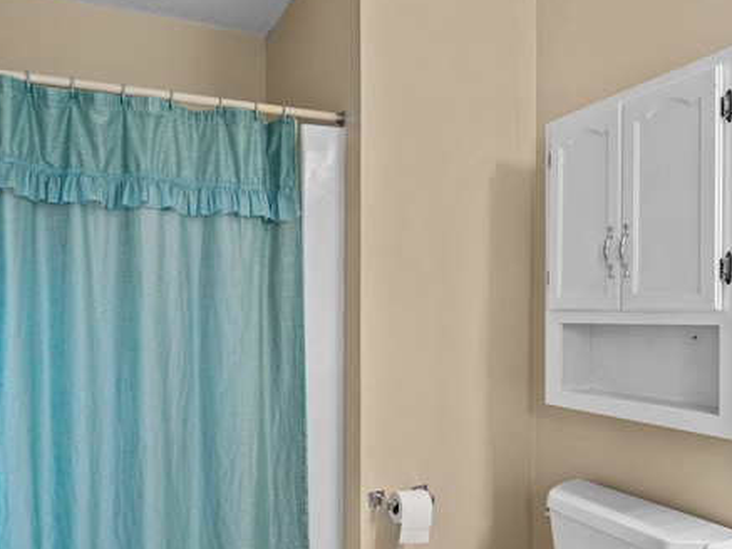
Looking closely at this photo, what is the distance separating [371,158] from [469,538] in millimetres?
1178

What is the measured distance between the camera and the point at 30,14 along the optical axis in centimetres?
211

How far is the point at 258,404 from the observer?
162cm

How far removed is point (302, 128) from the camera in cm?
171

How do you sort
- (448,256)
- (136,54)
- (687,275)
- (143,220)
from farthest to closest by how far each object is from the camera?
(136,54)
(448,256)
(143,220)
(687,275)

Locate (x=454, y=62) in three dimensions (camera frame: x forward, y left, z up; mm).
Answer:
(1799, -264, 642)

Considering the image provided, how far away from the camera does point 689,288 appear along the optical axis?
1263 mm

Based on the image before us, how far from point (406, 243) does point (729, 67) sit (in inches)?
32.8

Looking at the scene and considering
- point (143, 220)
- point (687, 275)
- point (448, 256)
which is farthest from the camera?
point (448, 256)

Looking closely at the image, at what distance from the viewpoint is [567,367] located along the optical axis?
64.3 inches

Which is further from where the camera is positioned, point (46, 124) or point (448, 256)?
point (448, 256)

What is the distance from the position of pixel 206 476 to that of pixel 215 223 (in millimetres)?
705

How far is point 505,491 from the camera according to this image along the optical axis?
1.83 metres

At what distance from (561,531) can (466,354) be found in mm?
538

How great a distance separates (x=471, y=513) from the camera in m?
1.76

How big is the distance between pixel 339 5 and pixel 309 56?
0.27 m

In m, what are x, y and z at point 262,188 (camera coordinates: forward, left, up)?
(1.63, 0.30, 0.24)

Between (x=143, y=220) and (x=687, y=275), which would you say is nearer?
(x=687, y=275)

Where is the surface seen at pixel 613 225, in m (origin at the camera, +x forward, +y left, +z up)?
(1.43, -0.59, 0.12)

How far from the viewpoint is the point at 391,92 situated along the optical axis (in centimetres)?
169

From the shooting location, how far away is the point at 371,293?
1.64 metres

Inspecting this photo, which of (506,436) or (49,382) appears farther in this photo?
(506,436)

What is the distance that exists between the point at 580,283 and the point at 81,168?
132cm
